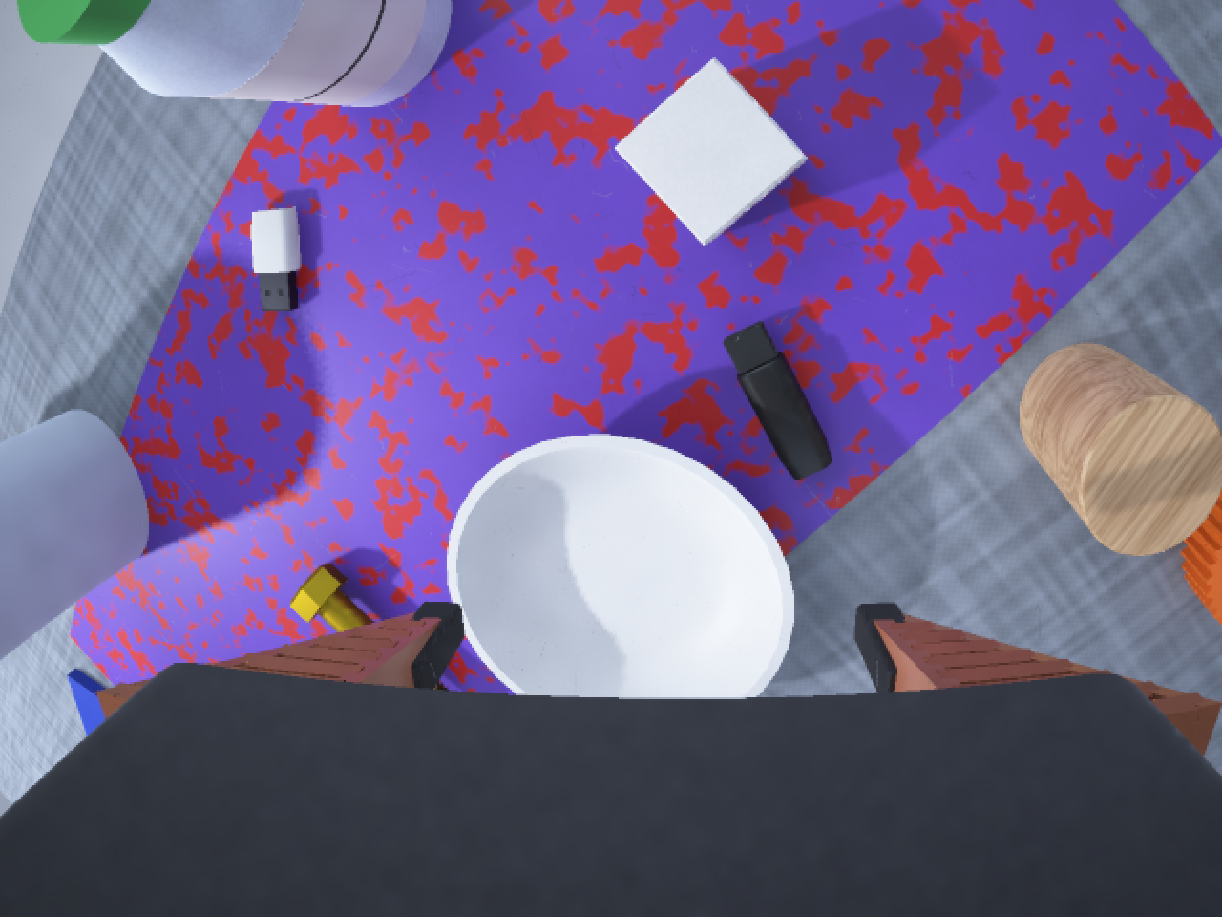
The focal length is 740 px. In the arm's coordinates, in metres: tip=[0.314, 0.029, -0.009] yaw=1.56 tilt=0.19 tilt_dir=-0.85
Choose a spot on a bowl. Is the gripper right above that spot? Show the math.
Bowl: pixel (619, 575)
Spot straight below the gripper: (702, 482)
Gap right in the picture ≈ -0.026 m
Gap up in the picture ≈ -0.036 m
Picture right, in the arm's axes = (cos(yaw), sin(yaw)) = (cos(1.56), sin(1.56)) = (0.011, 1.000)
Picture up, in the arm's axes = (-sin(yaw), cos(yaw)) = (-1.000, 0.011)
Move = gap right × picture right + gap up × picture up = -0.026 × (0.011, 1.000) + (-0.036) × (-1.000, 0.011) = (0.036, -0.026) m
Target = tip + move = (0.314, 0.029) + (0.036, -0.026) = (0.350, 0.003) m
Length of the move = √(0.036² + (-0.026)²) = 0.044 m
Lined up (within 0.02 m)? 0.044 ≥ 0.02, so no
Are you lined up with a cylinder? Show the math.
Cylinder: pixel (1123, 447)
Spot straight below the gripper: (702, 482)
Gap right in the picture ≈ 0.092 m
Gap up in the picture ≈ 0.026 m
Picture right, in the arm's axes = (cos(yaw), sin(yaw)) = (cos(1.56), sin(1.56)) = (0.011, 1.000)
Picture up, in the arm's axes = (-sin(yaw), cos(yaw)) = (-1.000, 0.011)
Move = gap right × picture right + gap up × picture up = 0.092 × (0.011, 1.000) + 0.026 × (-1.000, 0.011) = (-0.025, 0.092) m
Target = tip + move = (0.314, 0.029) + (-0.025, 0.092) = (0.289, 0.121) m
Length of the move = √((-0.025)² + 0.092²) = 0.095 m
Lined up (within 0.02 m)? 0.095 ≥ 0.02, so no
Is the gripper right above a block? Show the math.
Block: pixel (711, 151)
Spot straight below the gripper: (702, 482)
Gap right in the picture ≈ 0.003 m
Gap up in the picture ≈ 0.080 m
Picture right, in the arm's axes = (cos(yaw), sin(yaw)) = (cos(1.56), sin(1.56)) = (0.011, 1.000)
Picture up, in the arm's axes = (-sin(yaw), cos(yaw)) = (-1.000, 0.011)
Move = gap right × picture right + gap up × picture up = 0.003 × (0.011, 1.000) + 0.080 × (-1.000, 0.011) = (-0.080, 0.004) m
Target = tip + move = (0.314, 0.029) + (-0.080, 0.004) = (0.234, 0.033) m
Length of the move = √((-0.080)² + 0.004²) = 0.080 m
Lined up (within 0.02 m)? 0.080 ≥ 0.02, so no
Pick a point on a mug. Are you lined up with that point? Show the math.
Mug: pixel (23, 532)
Spot straight below the gripper: (702, 482)
Gap right in the picture ≈ -0.229 m
Gap up in the picture ≈ -0.015 m
Picture right, in the arm's axes = (cos(yaw), sin(yaw)) = (cos(1.56), sin(1.56)) = (0.011, 1.000)
Picture up, in the arm's axes = (-sin(yaw), cos(yaw)) = (-1.000, 0.011)
Move = gap right × picture right + gap up × picture up = -0.229 × (0.011, 1.000) + (-0.015) × (-1.000, 0.011) = (0.012, -0.229) m
Target = tip + move = (0.314, 0.029) + (0.012, -0.229) = (0.326, -0.200) m
Length of the move = √(0.012² + (-0.229)²) = 0.229 m
Lined up (within 0.02 m)? 0.229 ≥ 0.02, so no
